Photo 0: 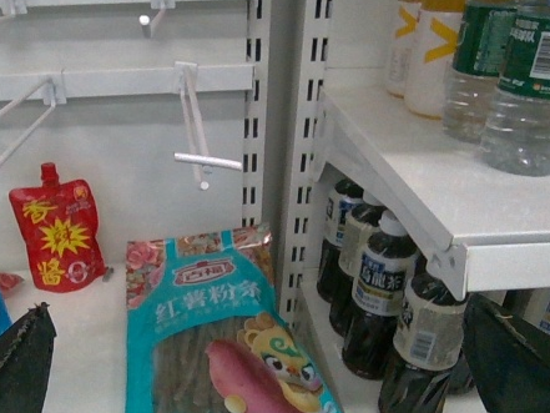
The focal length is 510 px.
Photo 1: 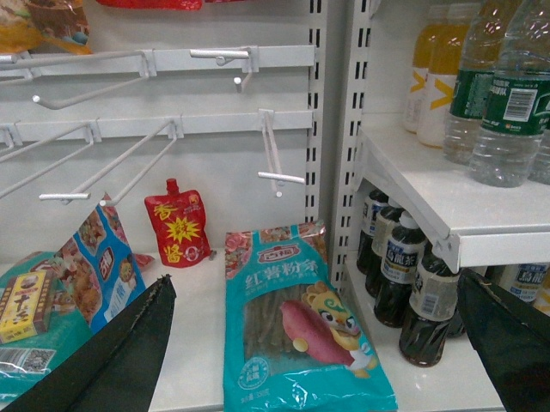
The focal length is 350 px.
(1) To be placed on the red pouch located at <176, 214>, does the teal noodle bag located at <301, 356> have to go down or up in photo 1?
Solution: up
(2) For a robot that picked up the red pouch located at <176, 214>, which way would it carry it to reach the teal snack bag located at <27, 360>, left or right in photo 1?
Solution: left
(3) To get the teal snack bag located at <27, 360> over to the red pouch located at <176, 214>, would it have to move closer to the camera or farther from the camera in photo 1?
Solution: farther
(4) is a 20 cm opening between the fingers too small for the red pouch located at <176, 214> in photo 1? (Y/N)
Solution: N
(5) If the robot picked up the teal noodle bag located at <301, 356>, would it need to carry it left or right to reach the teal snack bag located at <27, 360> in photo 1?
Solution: left
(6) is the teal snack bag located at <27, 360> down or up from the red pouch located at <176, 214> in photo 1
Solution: down
